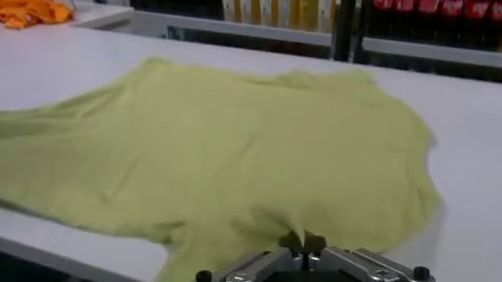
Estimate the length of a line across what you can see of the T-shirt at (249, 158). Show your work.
Real size ~ 50.1 cm
Endpoints: (27, 209), (422, 119)
Size in pixels = sqrt((422 - 27)**2 + (209 - 119)**2) = 405 px
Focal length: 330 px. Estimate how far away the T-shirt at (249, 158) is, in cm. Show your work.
Depth = focal length * real size / size in pixels = 330 * 50.1 / 405 = 40.8 cm
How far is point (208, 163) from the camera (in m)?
0.388
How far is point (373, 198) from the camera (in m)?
0.354
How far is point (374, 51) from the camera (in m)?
1.130
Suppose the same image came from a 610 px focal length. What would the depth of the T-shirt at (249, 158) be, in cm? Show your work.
Depth = focal length * real size / size in pixels = 610 * 50.1 / 405 = 75.5 cm
